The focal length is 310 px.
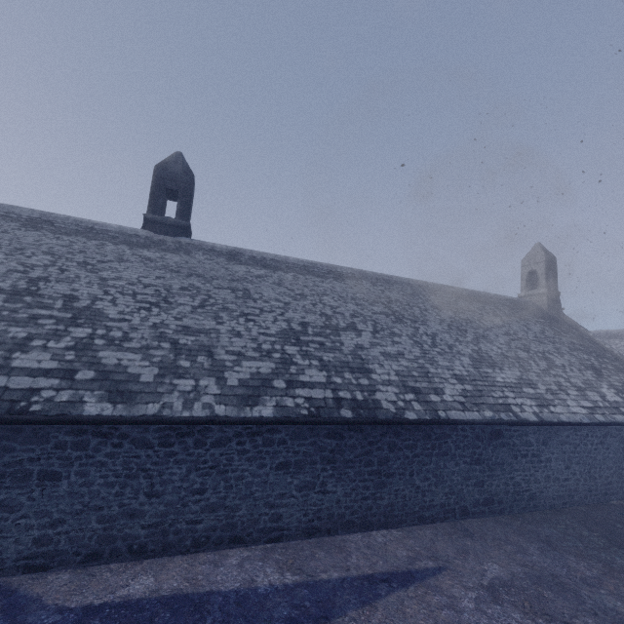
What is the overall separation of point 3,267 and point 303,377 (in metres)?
9.27

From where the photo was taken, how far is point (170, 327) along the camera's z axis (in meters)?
9.09

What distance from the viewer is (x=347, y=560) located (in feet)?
22.9

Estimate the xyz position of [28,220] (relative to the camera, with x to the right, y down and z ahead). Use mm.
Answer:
(-10433, -3358, 11492)

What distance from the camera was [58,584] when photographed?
566 centimetres

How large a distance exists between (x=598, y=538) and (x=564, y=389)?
5.48m

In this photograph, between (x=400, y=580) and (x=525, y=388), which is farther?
(x=525, y=388)

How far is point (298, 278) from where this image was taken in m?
14.1

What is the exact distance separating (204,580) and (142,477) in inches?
92.1

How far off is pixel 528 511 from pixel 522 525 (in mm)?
1283

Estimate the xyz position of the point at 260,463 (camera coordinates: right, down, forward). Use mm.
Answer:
(-1226, 3631, 7473)

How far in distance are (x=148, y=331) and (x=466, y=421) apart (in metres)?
9.65

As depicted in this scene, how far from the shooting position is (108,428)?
6.52 m

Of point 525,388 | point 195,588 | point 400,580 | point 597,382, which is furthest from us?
point 597,382

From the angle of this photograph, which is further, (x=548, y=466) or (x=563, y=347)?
(x=563, y=347)

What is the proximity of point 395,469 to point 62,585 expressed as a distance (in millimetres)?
7487

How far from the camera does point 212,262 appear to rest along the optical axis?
13.1 metres

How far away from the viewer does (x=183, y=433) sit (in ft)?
22.9

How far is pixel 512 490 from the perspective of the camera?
10.0 meters

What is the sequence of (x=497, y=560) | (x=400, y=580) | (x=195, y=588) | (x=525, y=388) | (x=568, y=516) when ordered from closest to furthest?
(x=195, y=588), (x=400, y=580), (x=497, y=560), (x=568, y=516), (x=525, y=388)

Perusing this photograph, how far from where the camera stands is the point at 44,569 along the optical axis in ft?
19.5

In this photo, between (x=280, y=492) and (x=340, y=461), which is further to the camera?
(x=340, y=461)

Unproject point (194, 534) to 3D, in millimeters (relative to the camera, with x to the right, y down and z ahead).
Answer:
(-2577, 4887, 6844)
